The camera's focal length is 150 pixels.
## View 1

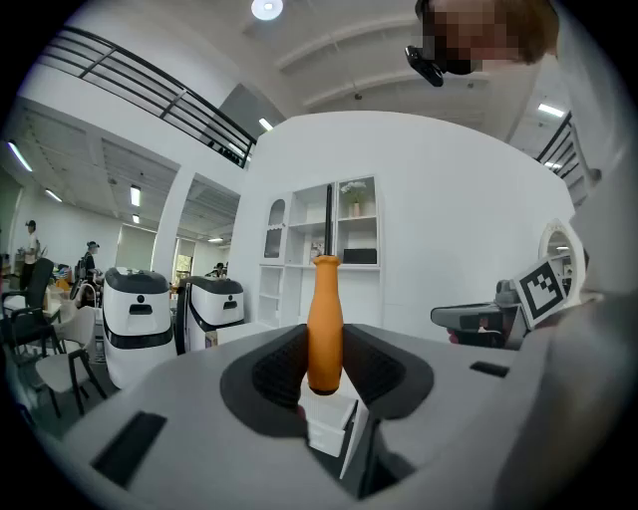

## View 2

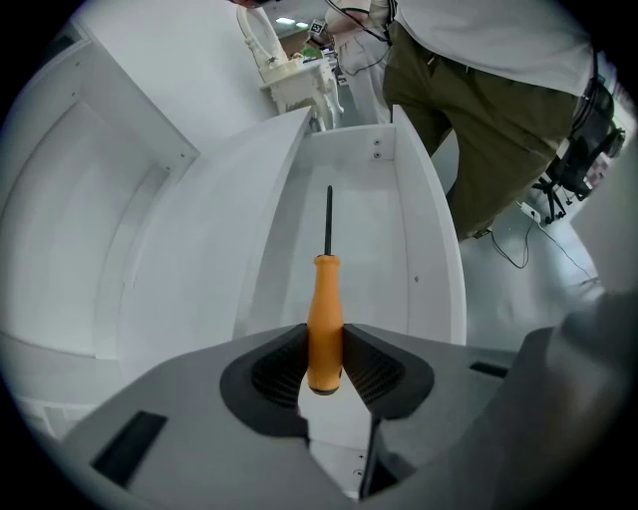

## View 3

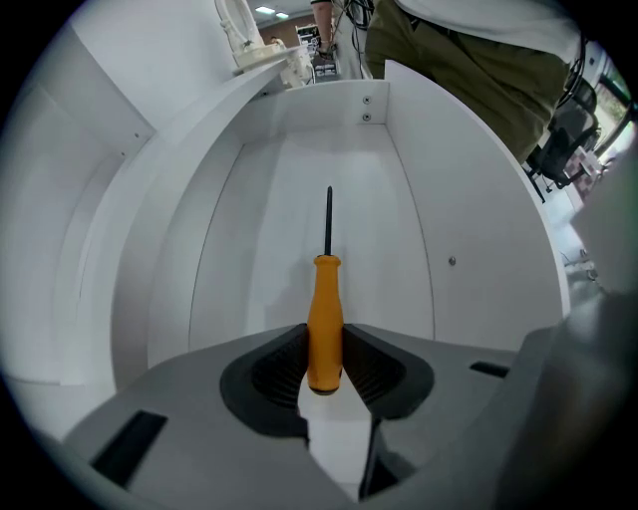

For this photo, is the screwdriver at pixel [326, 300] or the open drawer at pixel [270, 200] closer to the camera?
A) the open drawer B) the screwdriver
B) the screwdriver
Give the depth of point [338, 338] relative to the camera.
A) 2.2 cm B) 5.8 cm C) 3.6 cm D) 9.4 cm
D) 9.4 cm
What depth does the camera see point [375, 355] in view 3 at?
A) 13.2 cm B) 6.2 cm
B) 6.2 cm
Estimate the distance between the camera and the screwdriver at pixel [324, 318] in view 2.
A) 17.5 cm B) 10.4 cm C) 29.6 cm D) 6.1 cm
B) 10.4 cm
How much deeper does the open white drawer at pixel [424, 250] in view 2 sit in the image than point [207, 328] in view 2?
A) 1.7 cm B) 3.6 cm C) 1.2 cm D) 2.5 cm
B) 3.6 cm
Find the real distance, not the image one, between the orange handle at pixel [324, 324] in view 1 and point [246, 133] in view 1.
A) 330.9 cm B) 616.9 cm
A) 330.9 cm
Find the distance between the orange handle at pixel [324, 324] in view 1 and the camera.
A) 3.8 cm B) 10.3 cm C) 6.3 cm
B) 10.3 cm
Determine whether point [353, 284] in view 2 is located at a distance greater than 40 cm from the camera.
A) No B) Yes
A) No
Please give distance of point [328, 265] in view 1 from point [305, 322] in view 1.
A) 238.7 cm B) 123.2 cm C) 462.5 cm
B) 123.2 cm
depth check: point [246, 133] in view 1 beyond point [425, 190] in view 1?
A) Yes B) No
A) Yes
